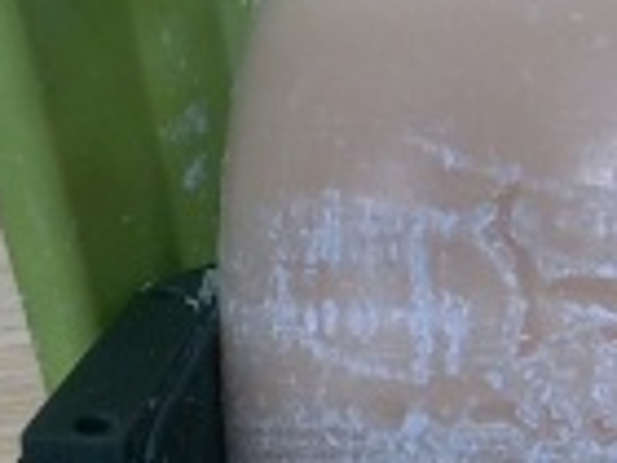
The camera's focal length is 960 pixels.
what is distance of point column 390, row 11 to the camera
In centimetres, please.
approx. 7.1 cm
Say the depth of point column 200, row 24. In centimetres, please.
approx. 11.7 cm
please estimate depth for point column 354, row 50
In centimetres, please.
approx. 7.2 cm
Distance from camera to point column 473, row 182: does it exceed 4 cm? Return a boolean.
true
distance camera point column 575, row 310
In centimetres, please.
approx. 6.9 cm
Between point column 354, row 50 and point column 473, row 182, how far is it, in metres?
approx. 0.013 m
